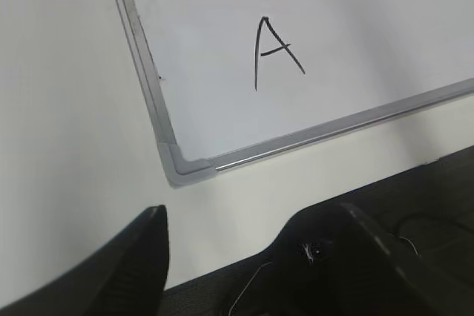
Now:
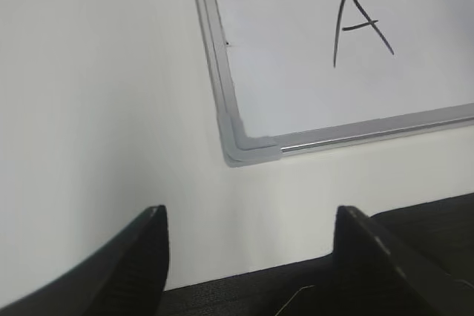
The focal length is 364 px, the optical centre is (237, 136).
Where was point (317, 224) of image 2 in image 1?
[251, 228]
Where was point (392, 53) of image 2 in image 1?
[304, 73]
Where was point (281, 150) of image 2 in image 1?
[216, 169]
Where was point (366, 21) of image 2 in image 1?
[280, 45]
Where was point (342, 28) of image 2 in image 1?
[260, 54]
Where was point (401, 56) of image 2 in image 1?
[311, 74]
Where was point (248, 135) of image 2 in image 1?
[185, 159]
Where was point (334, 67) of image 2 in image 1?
[255, 90]
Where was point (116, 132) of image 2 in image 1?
[66, 170]
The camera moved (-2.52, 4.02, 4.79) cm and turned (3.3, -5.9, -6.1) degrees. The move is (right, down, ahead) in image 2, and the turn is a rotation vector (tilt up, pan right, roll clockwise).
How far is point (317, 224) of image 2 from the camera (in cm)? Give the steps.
Same point in image 1: (251, 228)
Lens distortion: small
With the camera's turn undone = (251, 228) rotated by (-3.3, 5.9, 6.1) degrees = (278, 254)
Disparity in x = 278 - 317 = -39 px
Pixels from centre = 278 - 237 = 41 px
Depth = (focal length × move right - pixels from centre × move ahead) / disparity = (364 × (-2.52) - 41 × 4.79) / (-39) = (-917.28 - 196.39) / (-39) = -1113.67 / (-39) = 28.6 cm
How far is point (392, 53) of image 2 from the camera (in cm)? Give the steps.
Same point in image 1: (304, 73)
Lens distortion: small
With the camera's turn undone = (304, 73) rotated by (-3.3, 5.9, 6.1) degrees = (348, 103)
Disparity in y = 103 - 53 = 50 px
Pixels from centre = 103 - 136 = -33 px
Depth = (focal length × move down - pixels from centre × move ahead) / disparity = (364 × 4.02 - (-33) × 4.79) / 50 = (1463.28 - (-158.07)) / 50 = 1621.35 / 50 = 32.4 cm
